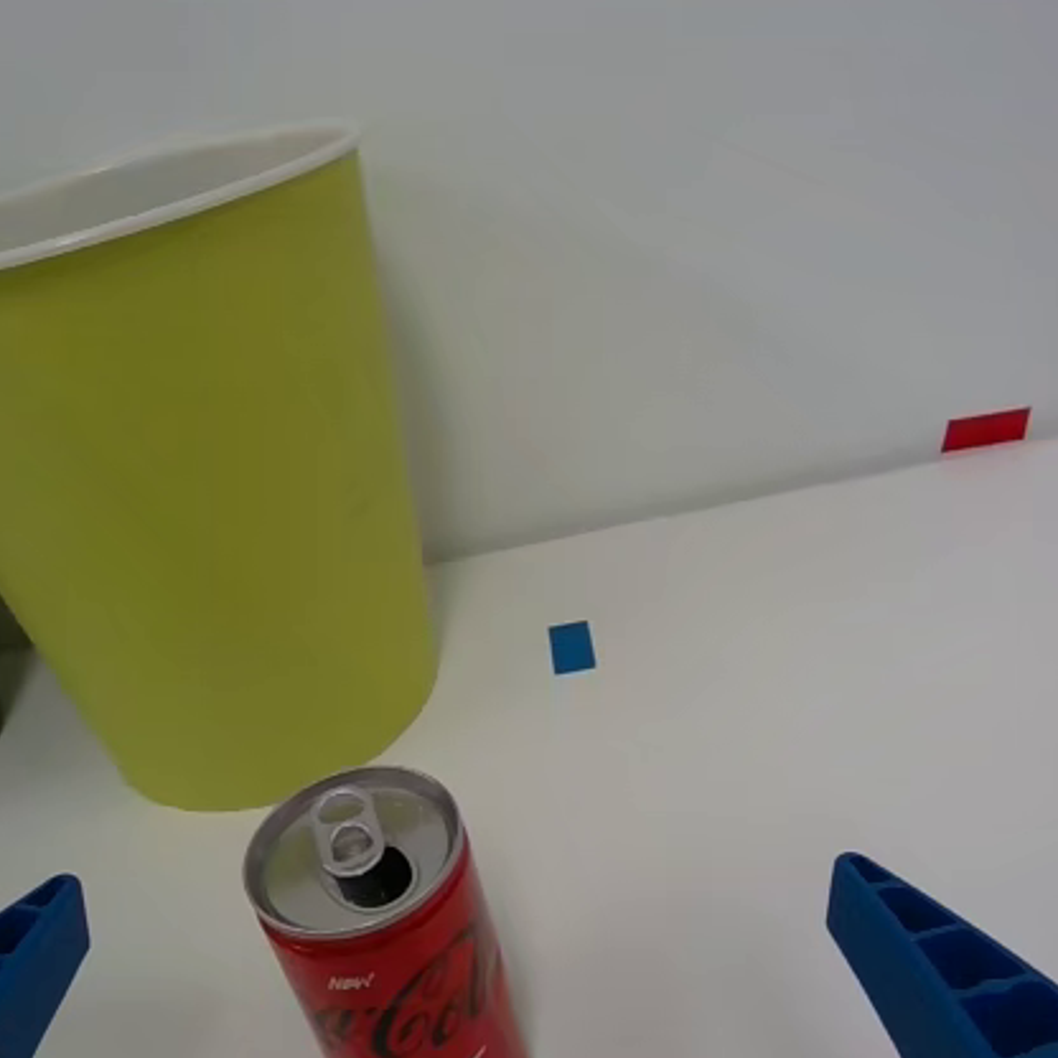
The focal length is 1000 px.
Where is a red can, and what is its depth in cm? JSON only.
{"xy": [392, 967], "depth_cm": 21.9}
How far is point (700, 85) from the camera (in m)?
0.429
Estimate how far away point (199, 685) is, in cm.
37.1
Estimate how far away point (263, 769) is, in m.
0.398
